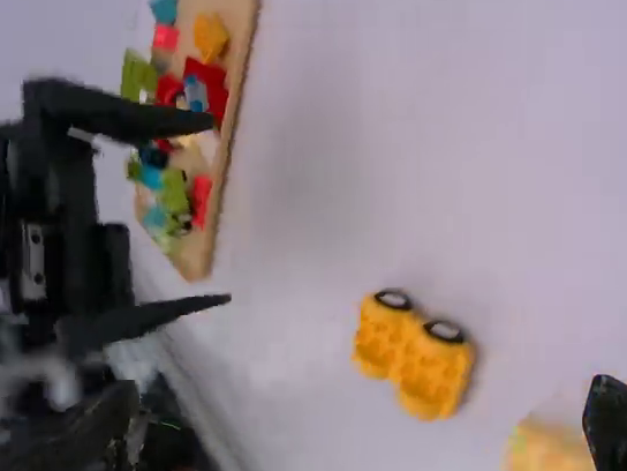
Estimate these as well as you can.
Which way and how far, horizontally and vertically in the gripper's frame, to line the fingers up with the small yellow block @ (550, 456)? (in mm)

99 millimeters to the right and 136 millimeters down

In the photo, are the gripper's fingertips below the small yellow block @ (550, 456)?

no

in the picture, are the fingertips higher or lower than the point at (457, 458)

higher

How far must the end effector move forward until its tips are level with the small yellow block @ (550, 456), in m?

0.094 meters

